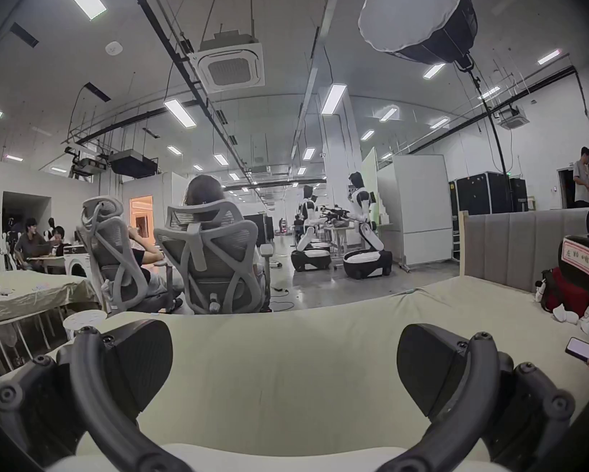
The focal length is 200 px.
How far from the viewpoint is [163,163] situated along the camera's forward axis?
21.031 ft

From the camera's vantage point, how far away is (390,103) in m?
5.983

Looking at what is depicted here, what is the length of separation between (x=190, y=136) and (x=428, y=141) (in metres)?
9.264

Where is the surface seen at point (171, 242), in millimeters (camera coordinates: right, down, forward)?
(-575, 34, 846)

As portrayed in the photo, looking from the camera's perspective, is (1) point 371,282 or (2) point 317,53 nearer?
(1) point 371,282

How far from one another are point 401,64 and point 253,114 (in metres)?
5.016

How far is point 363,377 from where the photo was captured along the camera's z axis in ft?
1.360

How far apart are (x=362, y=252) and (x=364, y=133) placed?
17.944 feet

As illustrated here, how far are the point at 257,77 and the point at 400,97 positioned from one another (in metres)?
5.819

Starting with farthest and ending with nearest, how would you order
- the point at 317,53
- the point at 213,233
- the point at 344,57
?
the point at 344,57 → the point at 317,53 → the point at 213,233

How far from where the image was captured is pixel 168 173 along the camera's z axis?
5.841 meters

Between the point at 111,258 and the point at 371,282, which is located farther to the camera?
the point at 371,282

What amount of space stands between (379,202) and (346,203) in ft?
7.285

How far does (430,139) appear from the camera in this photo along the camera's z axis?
258.93 inches

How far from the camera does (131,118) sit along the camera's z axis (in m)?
3.246

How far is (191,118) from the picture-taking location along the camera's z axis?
358.9 centimetres

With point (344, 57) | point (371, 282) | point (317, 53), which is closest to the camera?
point (371, 282)

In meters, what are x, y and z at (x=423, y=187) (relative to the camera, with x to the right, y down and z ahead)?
(2.000, -0.721, 2.724)

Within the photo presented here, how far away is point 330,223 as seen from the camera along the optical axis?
12.499 ft

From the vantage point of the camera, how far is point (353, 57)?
3.787 m

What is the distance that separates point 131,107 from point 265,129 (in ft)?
15.925

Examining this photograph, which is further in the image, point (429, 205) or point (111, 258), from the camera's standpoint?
point (429, 205)

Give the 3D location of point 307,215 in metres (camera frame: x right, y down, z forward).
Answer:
(0.226, -0.359, 3.576)
